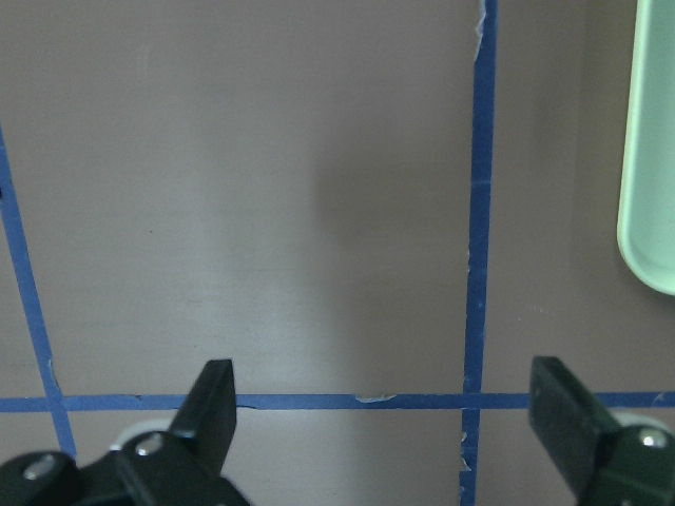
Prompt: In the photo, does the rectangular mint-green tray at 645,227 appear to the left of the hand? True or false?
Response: false

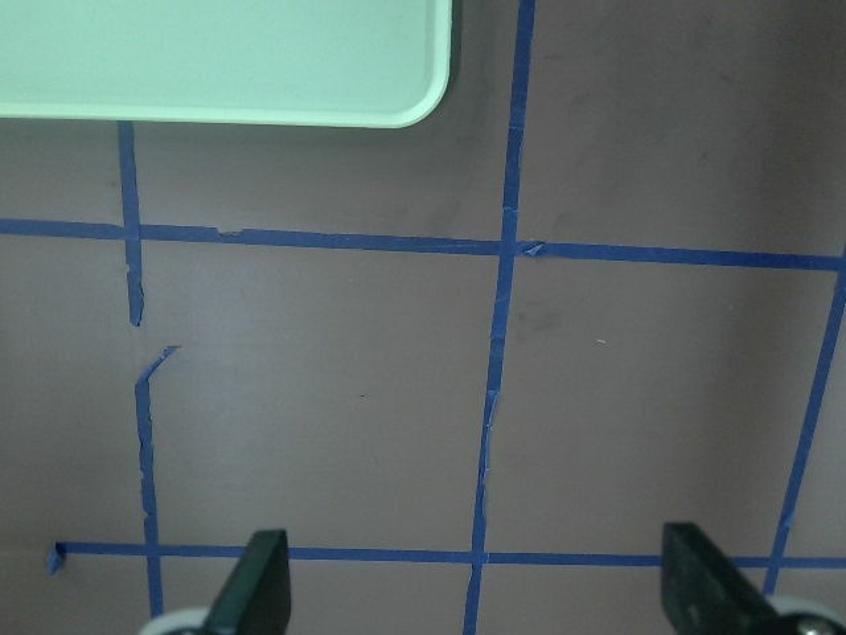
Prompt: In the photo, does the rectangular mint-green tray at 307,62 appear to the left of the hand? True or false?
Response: true

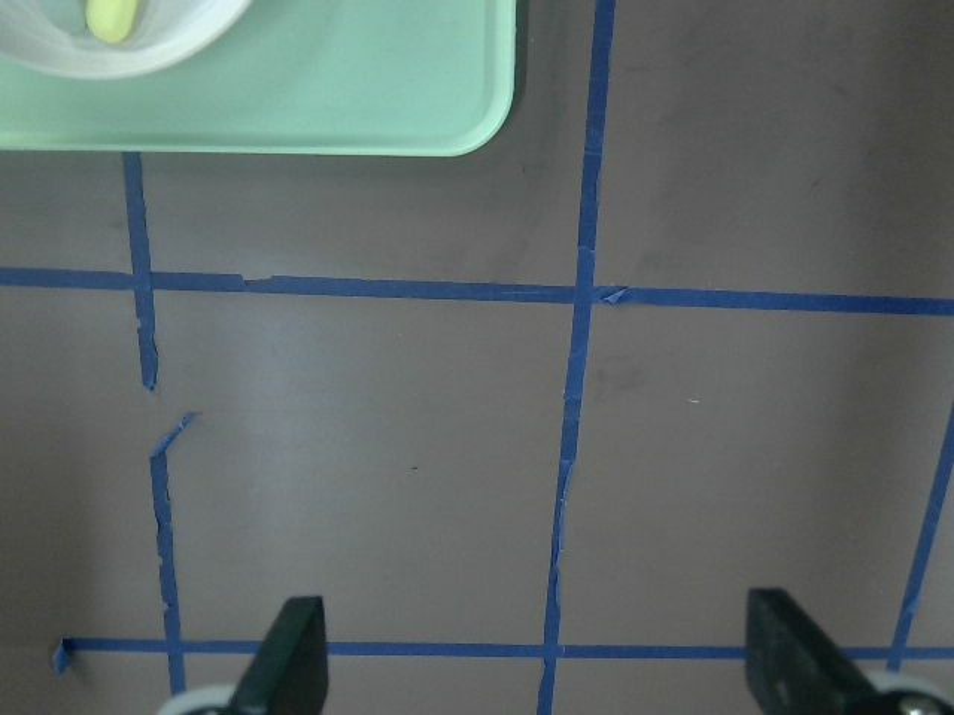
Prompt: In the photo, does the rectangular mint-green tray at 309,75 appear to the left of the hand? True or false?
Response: true

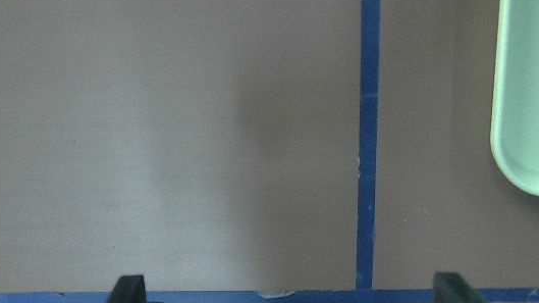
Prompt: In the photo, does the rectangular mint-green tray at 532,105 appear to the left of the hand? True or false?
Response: false

